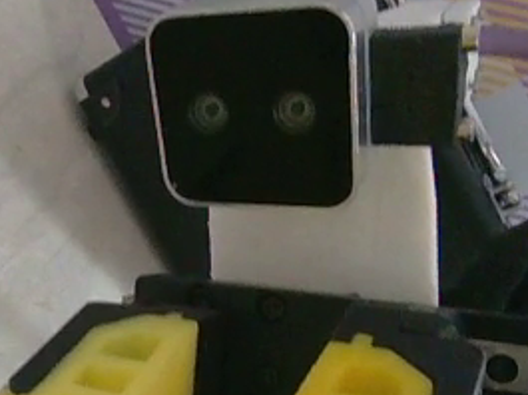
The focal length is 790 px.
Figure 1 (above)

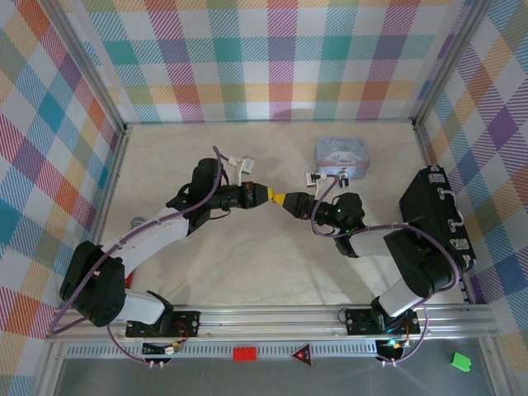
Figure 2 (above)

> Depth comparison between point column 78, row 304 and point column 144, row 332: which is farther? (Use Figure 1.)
Point column 78, row 304
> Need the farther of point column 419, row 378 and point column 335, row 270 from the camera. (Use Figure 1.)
Point column 335, row 270
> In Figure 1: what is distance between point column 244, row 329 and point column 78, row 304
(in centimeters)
Approx. 31.0 centimetres
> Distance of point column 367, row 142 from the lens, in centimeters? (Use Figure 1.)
Approx. 16.4 centimetres
